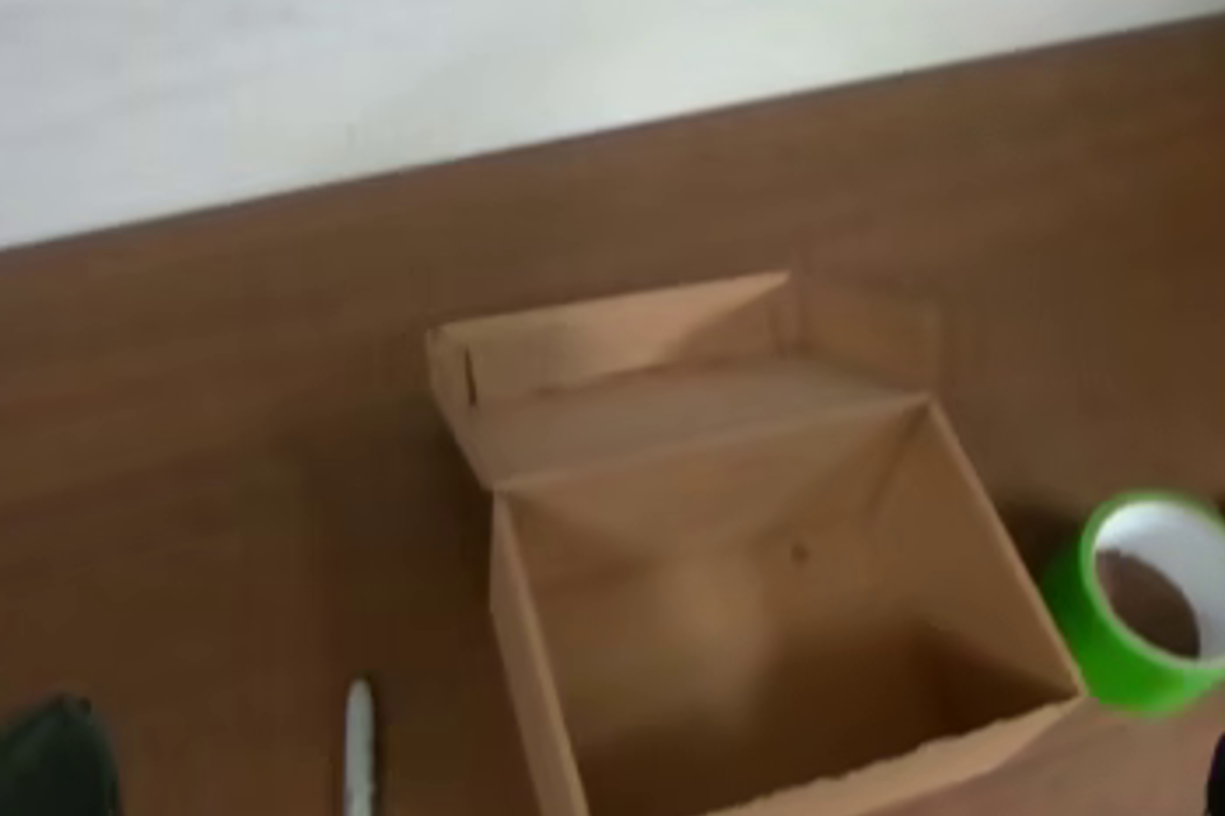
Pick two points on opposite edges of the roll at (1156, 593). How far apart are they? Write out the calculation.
Actual size ≈ 9.1 cm
Edge pixels: (1110, 501), (1206, 692)
Size in pixels = sqrt((1206 - 1110)^2 + (692 - 501)^2) = 214 px
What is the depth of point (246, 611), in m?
0.49
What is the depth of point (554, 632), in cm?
50.5
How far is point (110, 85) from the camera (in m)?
0.53
